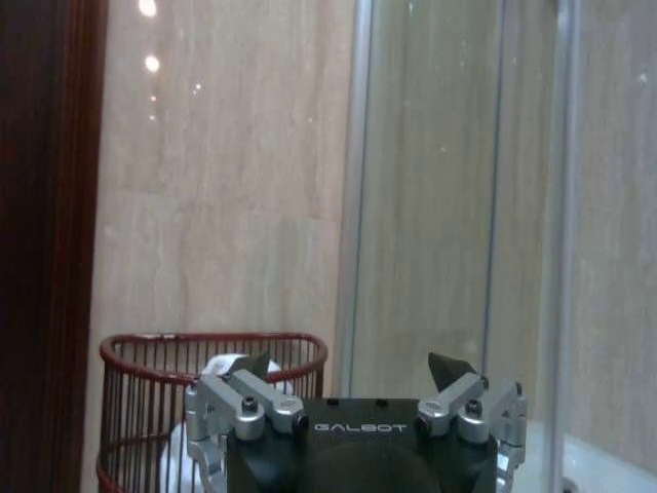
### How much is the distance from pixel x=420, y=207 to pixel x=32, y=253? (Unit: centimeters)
It comes to 66.5 centimeters.

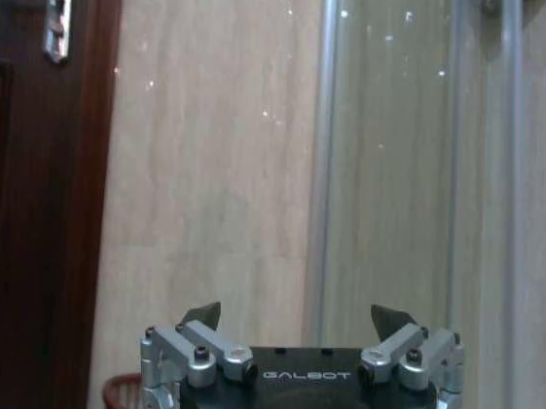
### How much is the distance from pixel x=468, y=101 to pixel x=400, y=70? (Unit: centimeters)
It comes to 42.7 centimeters.

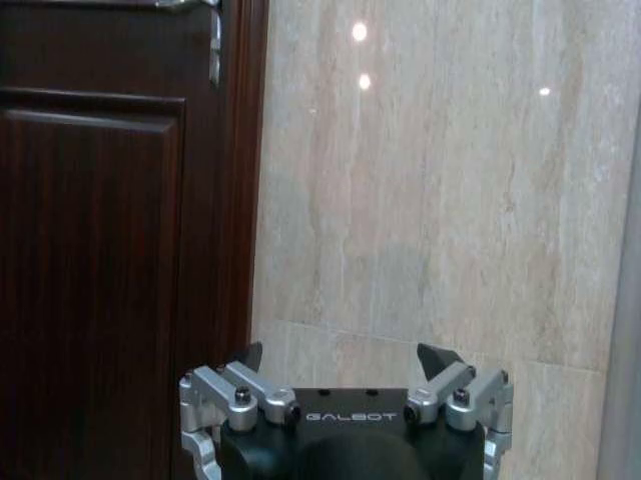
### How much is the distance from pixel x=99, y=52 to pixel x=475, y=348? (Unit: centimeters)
It comes to 78.0 centimeters.

